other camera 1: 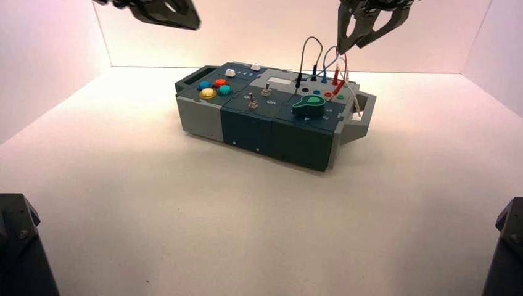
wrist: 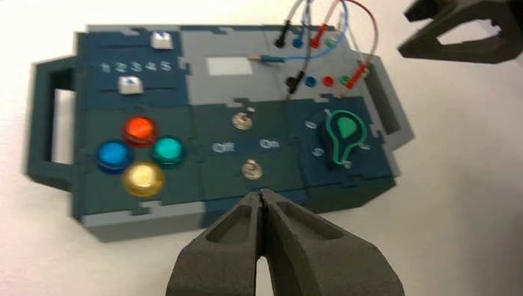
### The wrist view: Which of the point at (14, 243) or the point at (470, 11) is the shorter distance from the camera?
The point at (470, 11).

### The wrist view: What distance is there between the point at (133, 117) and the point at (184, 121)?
1.9 in.

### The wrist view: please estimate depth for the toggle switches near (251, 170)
12.3 in.

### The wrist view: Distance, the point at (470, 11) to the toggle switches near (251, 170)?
8.5 in.

